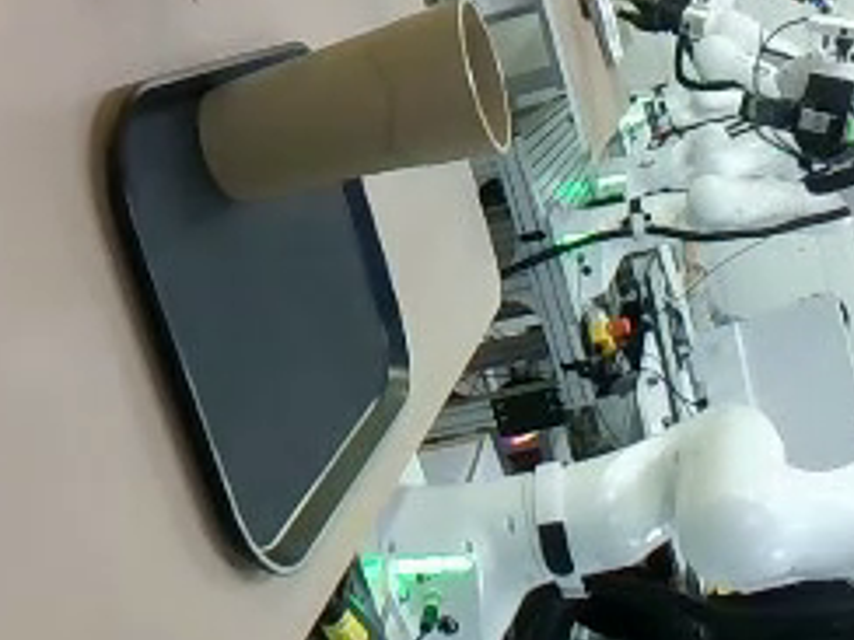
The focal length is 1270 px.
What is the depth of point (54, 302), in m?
0.511
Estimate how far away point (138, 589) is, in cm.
51.7
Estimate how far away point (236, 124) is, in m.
0.666
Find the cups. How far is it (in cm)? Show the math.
Position in the image: (355, 103)
Edge pixels: (332, 48), (370, 172)
Size in pixels = sqrt((370 - 332)^2 + (172 - 48)^2) = 130 px
Physical size: about 6.8 cm
Depth = focal length * physical size / size in pixels = 1270 * 6.8 / 130 = 66.4 cm
